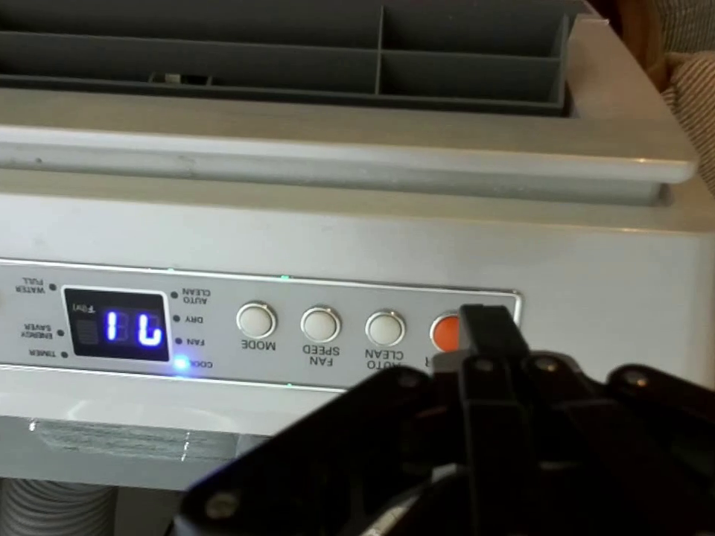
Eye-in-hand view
Can you tell how far point 398,322 is from the camera, in centimeters? Use a full sentence.
=> Point 398,322 appears at a camera distance of 21.3 cm.
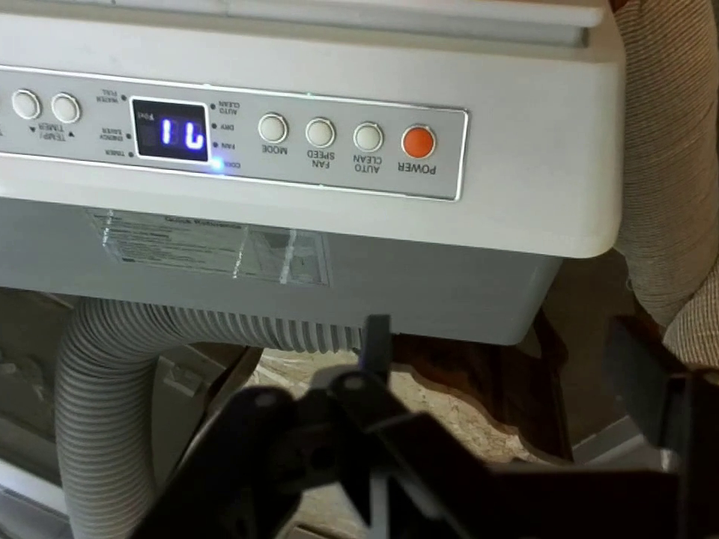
Can you tell how far the ribbed grey hose @ 102,419 is from the camera, in centimeters? Use a full sentence.
=> The ribbed grey hose @ 102,419 appears at a camera distance of 80.1 cm.
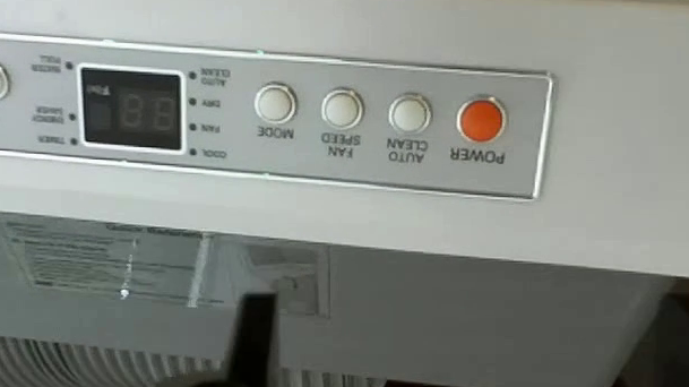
Can you tell how far the orange power button @ 481,121 is from the camera, in centimeters? Use a full sentence.
=> The orange power button @ 481,121 appears at a camera distance of 31.1 cm.
